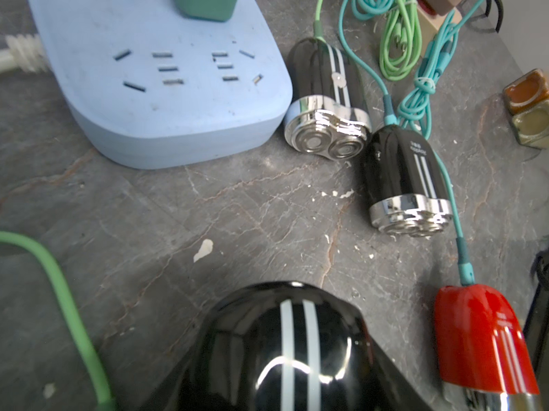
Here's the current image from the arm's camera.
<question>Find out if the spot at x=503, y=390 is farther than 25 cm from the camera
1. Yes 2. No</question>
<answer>2</answer>
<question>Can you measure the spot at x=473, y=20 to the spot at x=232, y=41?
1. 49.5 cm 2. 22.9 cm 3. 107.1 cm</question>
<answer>1</answer>
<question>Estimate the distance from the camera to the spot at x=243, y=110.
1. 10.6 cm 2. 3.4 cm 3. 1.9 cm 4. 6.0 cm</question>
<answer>1</answer>
